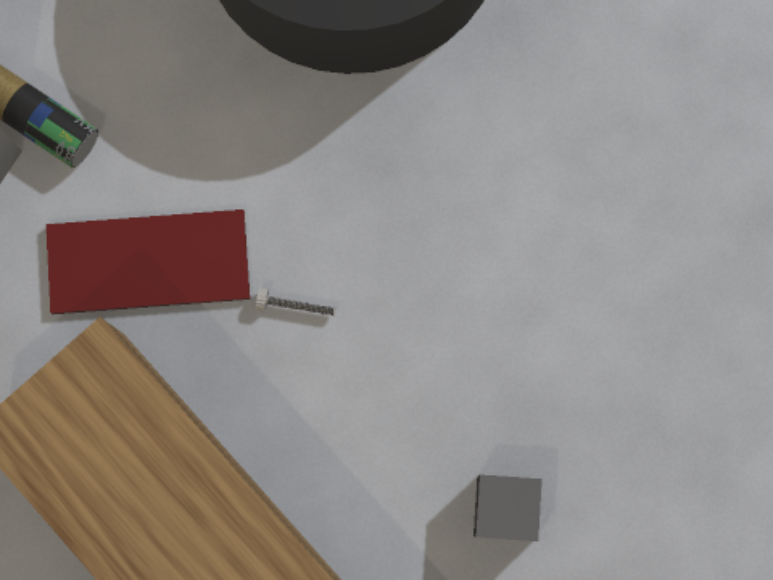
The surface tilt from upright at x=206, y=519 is 90°.
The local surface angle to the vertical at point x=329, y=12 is 90°.
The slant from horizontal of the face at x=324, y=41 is 90°.
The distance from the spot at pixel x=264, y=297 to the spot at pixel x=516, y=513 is 100 mm.
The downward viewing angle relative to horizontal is 82°.
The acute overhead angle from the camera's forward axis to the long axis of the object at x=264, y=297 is 78°.
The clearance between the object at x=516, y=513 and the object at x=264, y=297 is 65 mm.
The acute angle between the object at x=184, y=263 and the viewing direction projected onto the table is 88°.
